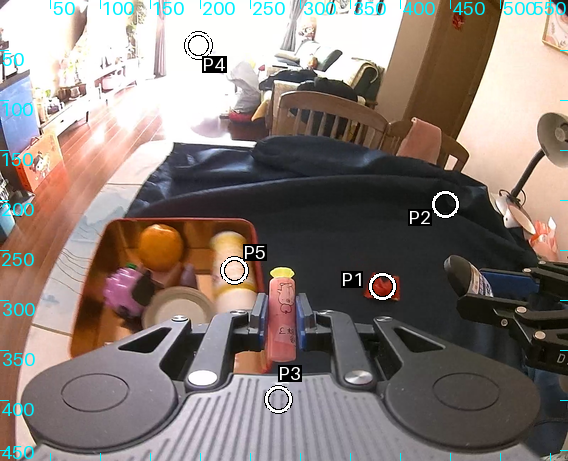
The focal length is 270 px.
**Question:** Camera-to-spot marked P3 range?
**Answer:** 5.0 centimeters

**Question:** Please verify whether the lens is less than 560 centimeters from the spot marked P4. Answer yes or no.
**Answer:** yes

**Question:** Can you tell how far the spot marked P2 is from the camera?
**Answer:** 50.0 centimeters

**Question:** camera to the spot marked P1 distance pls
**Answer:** 33.0 centimeters

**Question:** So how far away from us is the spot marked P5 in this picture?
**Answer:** 27.3 centimeters

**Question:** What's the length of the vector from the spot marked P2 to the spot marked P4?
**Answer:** 467.5 centimeters

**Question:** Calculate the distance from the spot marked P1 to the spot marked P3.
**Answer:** 31.3 centimeters

